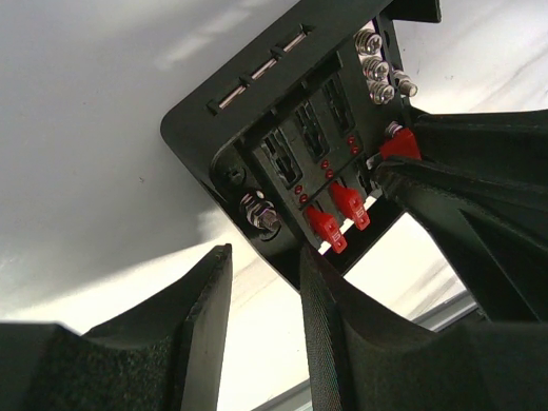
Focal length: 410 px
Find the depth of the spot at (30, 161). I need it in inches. 4.3 in.
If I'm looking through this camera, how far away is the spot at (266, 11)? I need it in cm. 13.1 cm.
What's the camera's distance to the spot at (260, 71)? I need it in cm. 11.9 cm.
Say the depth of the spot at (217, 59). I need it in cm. 12.9 cm.
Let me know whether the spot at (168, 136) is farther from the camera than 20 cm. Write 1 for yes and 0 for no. 0
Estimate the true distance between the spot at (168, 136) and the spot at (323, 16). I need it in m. 0.058 m.
